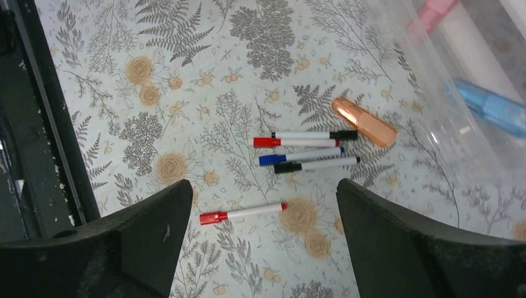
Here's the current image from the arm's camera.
How long is the orange highlighter @ (364, 121) please (centimetres)? Number only.
8.6
I want to know how far the blue highlighter @ (501, 111) is from the camera. I need it in centimetres. Number only.
23.9
Set the gripper width for the orange highlighter @ (364, 121): how wide is it (centimetres)? Number only.
2.4
Estimate depth: the red-capped white marker @ (213, 217). I need it in centimetres. Number only.
32.2
